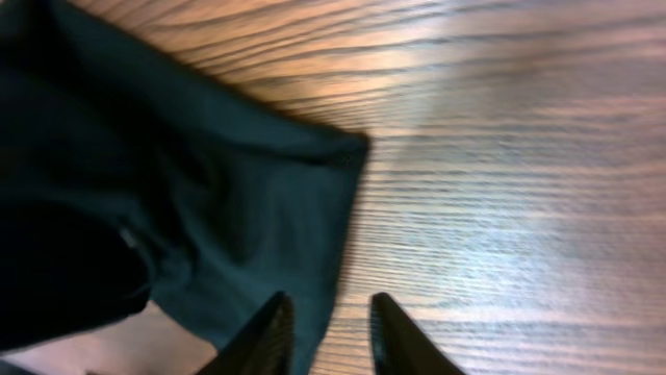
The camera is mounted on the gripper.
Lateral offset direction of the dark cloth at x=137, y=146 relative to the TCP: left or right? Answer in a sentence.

The dark cloth at x=137, y=146 lies to the gripper's left.

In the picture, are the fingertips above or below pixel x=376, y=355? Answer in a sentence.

The fingertips appear above pixel x=376, y=355 in the picture.

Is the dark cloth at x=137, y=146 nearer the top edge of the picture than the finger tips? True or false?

True.

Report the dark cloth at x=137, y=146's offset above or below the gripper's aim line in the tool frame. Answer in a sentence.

Aligning the fingers with the dark cloth at x=137, y=146, as seen in the wrist camera, takes a vertical move of 0.6 centimeters up.

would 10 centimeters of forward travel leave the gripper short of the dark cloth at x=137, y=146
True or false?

true

